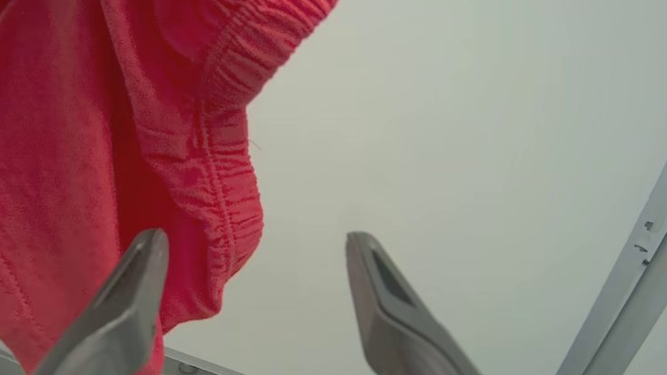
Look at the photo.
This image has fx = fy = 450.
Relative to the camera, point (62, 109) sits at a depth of 117 mm.
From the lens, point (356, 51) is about 587 mm away.
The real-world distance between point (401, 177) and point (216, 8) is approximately 532 mm.
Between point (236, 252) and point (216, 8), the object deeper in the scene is point (236, 252).
